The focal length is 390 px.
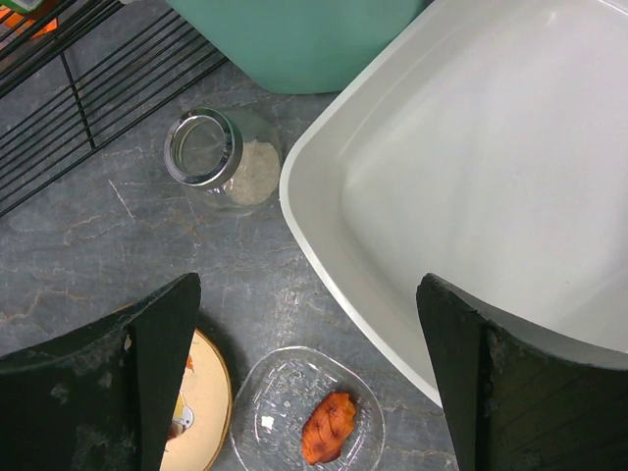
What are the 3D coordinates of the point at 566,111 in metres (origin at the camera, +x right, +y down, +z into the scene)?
(0.224, -0.110, 0.334)

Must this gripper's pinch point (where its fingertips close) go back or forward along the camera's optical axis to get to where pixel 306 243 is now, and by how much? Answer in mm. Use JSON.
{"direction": "forward", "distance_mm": 161}

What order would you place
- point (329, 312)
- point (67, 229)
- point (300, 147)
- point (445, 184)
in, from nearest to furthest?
point (300, 147) → point (445, 184) → point (329, 312) → point (67, 229)

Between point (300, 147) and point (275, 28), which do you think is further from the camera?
point (300, 147)

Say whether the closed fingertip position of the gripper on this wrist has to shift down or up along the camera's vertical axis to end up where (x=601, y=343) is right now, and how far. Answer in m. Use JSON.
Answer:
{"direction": "down", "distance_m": 0.058}

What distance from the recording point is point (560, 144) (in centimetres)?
33.4

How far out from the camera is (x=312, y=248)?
0.310m

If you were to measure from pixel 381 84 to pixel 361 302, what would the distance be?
0.184m

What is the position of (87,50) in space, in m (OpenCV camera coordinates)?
(-0.296, -0.245, 0.500)

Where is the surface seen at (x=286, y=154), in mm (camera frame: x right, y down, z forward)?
(-28, -87, 410)

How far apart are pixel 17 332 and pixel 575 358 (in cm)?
62.4

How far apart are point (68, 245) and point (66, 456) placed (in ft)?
1.627

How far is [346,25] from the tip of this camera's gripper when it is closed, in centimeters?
21.0

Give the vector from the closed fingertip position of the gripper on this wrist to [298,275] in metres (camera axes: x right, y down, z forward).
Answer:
(-0.012, 0.022, 0.246)

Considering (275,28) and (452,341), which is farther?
(275,28)

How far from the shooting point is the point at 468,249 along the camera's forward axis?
0.349m

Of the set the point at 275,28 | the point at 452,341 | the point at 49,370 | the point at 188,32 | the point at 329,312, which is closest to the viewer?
the point at 49,370

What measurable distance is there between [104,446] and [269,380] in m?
0.330

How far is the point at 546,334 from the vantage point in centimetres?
8.8

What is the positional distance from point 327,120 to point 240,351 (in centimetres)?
25.3

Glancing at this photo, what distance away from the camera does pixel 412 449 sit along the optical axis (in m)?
0.351

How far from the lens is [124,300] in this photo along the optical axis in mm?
456

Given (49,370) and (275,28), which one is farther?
(275,28)

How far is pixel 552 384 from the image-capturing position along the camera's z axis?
0.067 m

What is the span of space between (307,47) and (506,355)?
0.913 feet

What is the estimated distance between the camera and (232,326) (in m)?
0.412

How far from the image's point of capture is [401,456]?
35.3 cm
